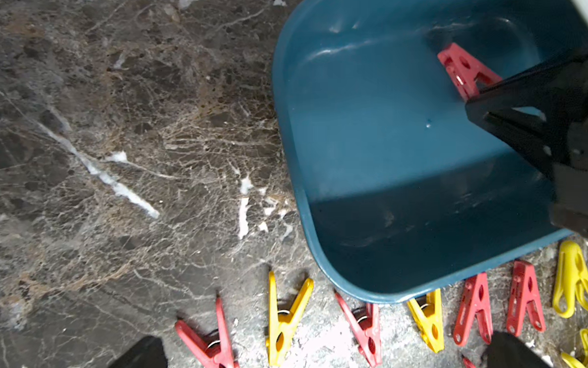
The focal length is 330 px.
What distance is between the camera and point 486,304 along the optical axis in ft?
0.83

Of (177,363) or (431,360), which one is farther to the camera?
(431,360)

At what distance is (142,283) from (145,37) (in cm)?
14.6

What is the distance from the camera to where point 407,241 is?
234mm

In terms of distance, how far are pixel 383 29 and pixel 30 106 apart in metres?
0.23

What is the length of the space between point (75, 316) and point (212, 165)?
11.6 cm

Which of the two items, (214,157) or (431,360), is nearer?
(214,157)

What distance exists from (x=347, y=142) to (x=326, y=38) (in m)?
0.07

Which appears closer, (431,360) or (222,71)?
(222,71)

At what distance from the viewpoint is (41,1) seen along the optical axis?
20.4 centimetres

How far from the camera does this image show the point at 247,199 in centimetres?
23.0

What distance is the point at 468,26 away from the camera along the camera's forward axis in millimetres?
245

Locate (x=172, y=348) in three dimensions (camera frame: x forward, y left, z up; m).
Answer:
(0.229, 0.077, -0.098)

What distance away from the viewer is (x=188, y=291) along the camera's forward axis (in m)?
0.23

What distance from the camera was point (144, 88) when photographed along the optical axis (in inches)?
8.50

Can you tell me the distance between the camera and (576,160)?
0.447 ft

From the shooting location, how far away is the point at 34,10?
0.20 meters

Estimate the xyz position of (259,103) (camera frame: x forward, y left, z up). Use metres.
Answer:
(0.227, 0.023, 0.052)

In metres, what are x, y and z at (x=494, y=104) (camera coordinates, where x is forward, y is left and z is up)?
(0.195, -0.126, 0.047)

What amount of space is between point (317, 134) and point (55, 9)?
0.17 metres

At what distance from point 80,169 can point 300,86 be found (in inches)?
5.71
